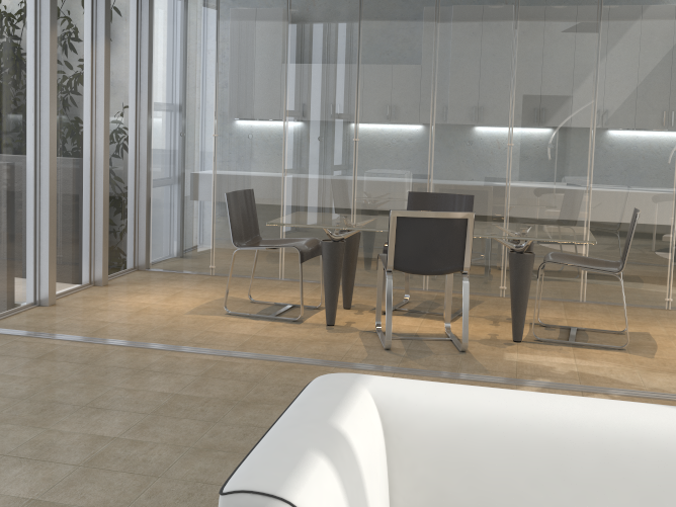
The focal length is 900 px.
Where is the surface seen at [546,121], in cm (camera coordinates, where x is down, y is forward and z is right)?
(-111, 767, 176)

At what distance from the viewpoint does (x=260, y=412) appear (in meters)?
4.55

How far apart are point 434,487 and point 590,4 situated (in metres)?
5.99

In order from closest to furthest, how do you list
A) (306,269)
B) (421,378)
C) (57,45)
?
(421,378), (57,45), (306,269)

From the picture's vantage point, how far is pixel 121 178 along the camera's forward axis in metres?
8.18

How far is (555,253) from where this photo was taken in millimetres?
6691

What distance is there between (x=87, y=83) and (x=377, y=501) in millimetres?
5875

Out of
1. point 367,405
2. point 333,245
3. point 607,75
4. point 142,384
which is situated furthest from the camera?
point 607,75

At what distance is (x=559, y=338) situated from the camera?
21.2 feet

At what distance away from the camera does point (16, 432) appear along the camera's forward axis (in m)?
4.09

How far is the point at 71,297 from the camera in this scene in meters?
7.20

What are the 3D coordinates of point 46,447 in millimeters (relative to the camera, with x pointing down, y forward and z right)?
(855, 3922, -1285)

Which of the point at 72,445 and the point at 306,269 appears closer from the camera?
the point at 72,445

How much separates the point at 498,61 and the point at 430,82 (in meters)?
0.60

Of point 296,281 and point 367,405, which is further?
point 296,281

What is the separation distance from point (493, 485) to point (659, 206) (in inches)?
224

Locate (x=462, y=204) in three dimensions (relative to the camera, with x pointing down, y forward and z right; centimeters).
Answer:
(-39, 728, 100)

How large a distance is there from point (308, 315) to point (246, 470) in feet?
16.1

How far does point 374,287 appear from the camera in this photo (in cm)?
814

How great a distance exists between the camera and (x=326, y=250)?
21.1 ft

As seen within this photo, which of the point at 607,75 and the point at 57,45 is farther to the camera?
the point at 607,75

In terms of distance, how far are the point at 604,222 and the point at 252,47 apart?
3442 millimetres

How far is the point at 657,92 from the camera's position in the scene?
24.5 ft
